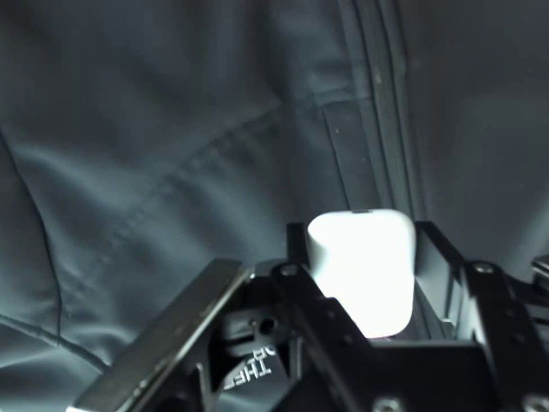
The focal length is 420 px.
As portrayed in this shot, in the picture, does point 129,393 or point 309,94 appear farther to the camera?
point 309,94

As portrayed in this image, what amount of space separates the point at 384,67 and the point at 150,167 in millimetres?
117

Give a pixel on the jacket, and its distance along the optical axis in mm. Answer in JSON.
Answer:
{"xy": [153, 143], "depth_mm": 194}

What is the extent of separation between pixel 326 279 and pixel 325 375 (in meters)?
0.077

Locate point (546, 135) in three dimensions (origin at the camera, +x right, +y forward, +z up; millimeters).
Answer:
(133, 200, 34)

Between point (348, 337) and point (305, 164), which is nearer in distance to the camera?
point (348, 337)

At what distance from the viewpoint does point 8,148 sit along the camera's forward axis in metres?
0.187

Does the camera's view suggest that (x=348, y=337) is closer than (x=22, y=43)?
Yes

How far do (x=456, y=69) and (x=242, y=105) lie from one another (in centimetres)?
10.0

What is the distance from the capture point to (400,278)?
0.161m

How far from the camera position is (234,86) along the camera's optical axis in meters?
0.190

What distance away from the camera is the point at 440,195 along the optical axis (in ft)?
0.702

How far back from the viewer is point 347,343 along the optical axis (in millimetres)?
87

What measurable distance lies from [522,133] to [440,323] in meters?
0.117

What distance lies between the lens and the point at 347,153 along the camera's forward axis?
8.04 inches

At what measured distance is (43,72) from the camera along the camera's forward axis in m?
0.182

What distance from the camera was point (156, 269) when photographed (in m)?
0.217

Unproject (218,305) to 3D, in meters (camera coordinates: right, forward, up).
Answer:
(-0.014, 0.107, -0.025)
